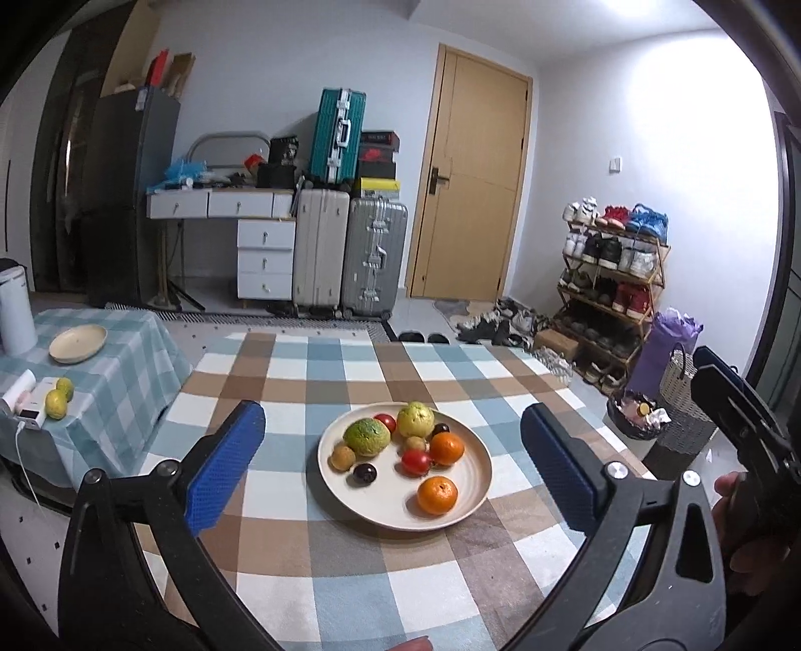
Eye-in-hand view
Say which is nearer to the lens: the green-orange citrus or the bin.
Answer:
The green-orange citrus.
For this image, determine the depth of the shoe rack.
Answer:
Roughly 1.469 meters.
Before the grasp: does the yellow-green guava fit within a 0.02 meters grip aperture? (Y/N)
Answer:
N.
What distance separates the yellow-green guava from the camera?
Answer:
Roughly 0.358 meters.
